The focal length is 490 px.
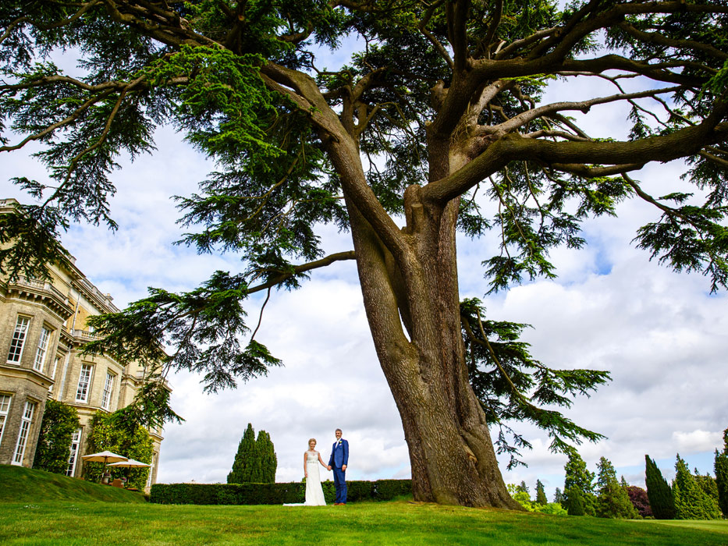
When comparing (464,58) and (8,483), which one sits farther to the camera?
(8,483)

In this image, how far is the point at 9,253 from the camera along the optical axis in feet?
24.1

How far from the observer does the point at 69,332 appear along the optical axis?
27.7 m

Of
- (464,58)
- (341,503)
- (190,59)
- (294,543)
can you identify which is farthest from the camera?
(341,503)

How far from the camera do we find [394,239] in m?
8.12

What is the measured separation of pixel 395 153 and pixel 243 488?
15.9 meters

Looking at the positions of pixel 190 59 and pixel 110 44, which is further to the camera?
pixel 110 44

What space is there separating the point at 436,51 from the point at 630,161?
560 cm

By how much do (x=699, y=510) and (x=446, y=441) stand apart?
21125 millimetres

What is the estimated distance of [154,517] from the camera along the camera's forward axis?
5.66 metres

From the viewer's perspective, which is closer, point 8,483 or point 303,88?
point 303,88

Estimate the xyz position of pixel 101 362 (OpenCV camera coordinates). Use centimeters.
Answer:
(-1585, 540, 2966)

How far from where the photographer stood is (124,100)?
25.6 feet

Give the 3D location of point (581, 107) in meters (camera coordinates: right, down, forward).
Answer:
(4.20, -3.20, 9.41)

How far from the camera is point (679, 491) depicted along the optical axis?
72.1 ft

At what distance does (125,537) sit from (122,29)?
816 cm

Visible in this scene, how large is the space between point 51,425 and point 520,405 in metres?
23.8

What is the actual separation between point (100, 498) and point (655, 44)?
653 inches

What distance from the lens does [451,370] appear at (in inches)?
300

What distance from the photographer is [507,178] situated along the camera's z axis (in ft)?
35.7

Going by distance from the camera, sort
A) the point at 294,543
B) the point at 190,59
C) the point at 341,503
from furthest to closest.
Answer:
the point at 341,503 > the point at 190,59 > the point at 294,543

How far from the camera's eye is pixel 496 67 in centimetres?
685

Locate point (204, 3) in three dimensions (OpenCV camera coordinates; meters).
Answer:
(-2.45, -4.16, 7.55)
